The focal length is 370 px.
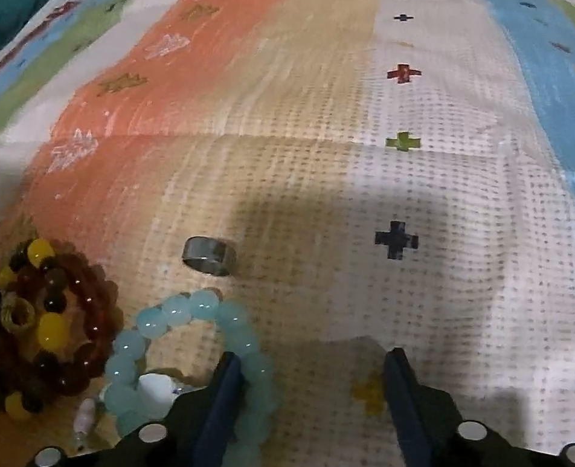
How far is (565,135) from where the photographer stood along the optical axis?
159 mm

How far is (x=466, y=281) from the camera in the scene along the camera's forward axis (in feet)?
0.392

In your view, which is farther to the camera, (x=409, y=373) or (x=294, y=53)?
(x=294, y=53)

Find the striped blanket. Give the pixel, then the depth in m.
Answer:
(441, 181), 0.147 m

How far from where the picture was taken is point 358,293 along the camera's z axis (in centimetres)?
12.4

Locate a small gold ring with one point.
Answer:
[19,315]

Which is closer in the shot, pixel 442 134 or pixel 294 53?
pixel 442 134

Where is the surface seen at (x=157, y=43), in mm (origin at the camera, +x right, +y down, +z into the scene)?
(-113, -164, 275)

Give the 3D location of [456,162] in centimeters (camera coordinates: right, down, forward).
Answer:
(7.5, -3.4, 15.3)

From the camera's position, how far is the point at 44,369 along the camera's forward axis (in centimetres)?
10.9

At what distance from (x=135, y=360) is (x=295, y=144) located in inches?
4.57

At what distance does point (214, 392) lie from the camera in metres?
0.091

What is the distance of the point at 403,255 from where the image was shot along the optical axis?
0.129 m

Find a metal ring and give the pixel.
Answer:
(209, 255)

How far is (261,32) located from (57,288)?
0.750ft

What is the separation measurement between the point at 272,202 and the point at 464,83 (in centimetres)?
14.0

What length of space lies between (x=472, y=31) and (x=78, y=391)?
1.102 ft

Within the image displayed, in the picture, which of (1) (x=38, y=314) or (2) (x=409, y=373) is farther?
(1) (x=38, y=314)

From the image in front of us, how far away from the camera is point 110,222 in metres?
0.160

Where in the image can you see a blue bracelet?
(193,362)

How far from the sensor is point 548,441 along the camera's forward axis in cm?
8.2
